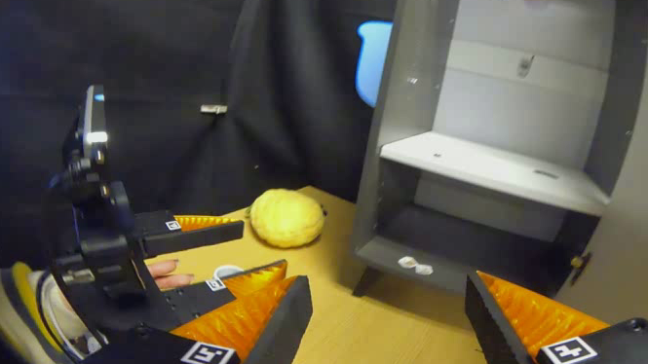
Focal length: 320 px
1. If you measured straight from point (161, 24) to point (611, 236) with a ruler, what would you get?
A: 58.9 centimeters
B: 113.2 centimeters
B
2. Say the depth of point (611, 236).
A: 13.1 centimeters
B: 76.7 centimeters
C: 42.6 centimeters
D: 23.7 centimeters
D
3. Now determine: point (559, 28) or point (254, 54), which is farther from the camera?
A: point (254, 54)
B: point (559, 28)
A
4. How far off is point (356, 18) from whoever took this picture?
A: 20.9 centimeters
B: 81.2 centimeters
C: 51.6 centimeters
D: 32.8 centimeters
B
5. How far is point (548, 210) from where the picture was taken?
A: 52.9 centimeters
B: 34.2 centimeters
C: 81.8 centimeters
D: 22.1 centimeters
A
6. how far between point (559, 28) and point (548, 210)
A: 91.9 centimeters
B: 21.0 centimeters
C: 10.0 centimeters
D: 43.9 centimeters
D
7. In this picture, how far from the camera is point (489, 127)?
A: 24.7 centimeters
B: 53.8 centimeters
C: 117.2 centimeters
B
